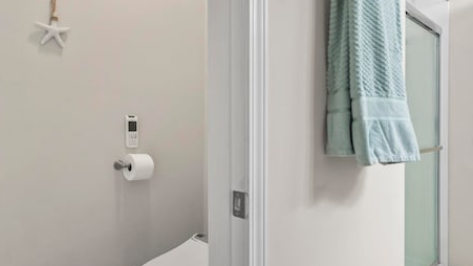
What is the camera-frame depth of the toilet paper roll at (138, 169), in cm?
172.7
